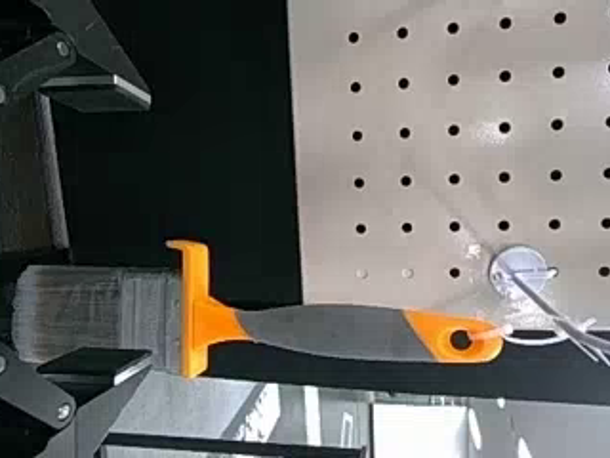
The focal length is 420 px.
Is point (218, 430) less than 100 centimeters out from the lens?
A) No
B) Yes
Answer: A) No
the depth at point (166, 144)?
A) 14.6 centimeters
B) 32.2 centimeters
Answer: B) 32.2 centimeters
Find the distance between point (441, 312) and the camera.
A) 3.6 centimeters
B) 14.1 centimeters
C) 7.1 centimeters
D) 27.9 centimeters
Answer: D) 27.9 centimeters
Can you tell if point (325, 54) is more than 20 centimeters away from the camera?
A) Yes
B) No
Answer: A) Yes
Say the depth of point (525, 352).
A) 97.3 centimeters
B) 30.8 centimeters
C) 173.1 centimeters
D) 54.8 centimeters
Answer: B) 30.8 centimeters
